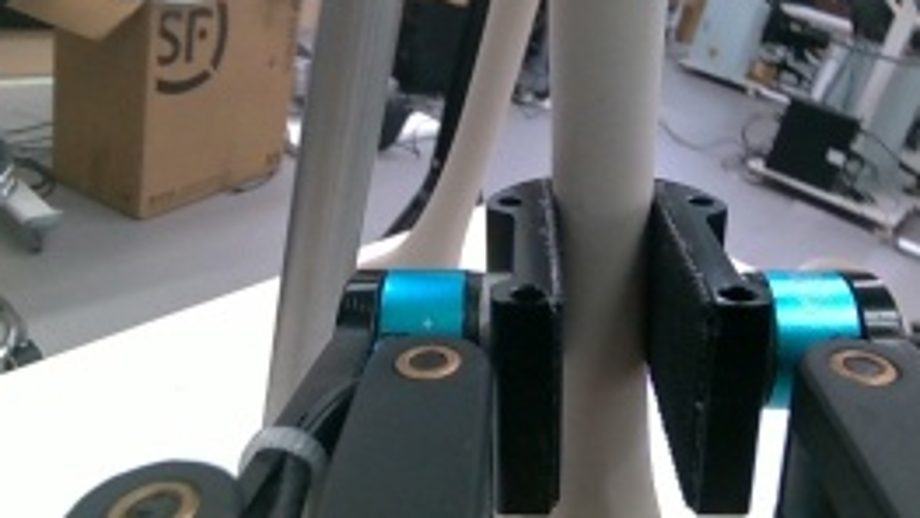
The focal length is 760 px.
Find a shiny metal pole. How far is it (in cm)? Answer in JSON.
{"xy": [355, 89], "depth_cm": 17.8}
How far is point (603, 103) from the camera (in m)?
0.089
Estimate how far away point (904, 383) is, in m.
0.067
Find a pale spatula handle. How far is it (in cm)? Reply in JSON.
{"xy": [613, 106], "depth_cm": 8.9}
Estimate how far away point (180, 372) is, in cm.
41.7
